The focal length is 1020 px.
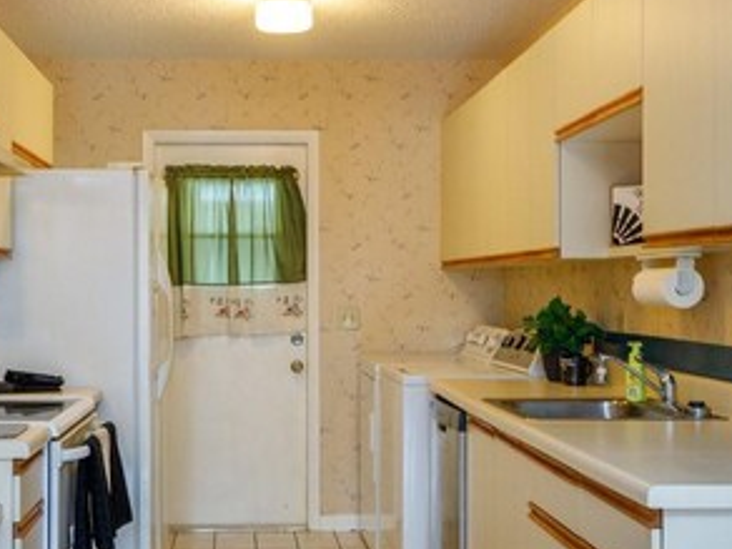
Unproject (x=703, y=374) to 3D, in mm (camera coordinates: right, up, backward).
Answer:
(945, -284, -2948)

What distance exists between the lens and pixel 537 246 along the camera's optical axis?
136 inches

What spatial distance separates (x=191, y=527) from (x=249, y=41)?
7.90 ft

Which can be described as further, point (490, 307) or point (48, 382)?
point (490, 307)

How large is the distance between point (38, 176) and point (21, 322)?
501mm

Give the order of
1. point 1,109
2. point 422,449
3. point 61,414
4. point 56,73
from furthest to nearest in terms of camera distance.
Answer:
point 56,73, point 422,449, point 1,109, point 61,414

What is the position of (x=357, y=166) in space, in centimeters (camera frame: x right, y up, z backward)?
(-5, 54, -510)

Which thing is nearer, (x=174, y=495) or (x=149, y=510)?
(x=149, y=510)

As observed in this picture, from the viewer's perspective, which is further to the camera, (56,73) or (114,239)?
(56,73)

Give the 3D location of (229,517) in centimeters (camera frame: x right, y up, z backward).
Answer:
(-70, -123, -509)

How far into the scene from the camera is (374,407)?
450cm

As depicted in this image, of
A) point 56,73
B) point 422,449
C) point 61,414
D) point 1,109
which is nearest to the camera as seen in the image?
point 61,414

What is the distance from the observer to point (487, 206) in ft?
13.5

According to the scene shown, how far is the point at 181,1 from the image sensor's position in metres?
3.98

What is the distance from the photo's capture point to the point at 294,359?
514 cm

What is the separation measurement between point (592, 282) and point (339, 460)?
69.5 inches

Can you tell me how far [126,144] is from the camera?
16.2 ft

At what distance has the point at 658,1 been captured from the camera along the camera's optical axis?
244 centimetres

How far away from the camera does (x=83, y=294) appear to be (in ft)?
11.2

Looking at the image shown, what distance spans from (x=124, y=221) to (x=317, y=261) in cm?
175

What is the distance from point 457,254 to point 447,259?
0.82ft

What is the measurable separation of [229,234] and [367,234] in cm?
69

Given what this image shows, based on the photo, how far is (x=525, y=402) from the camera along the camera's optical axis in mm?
3183
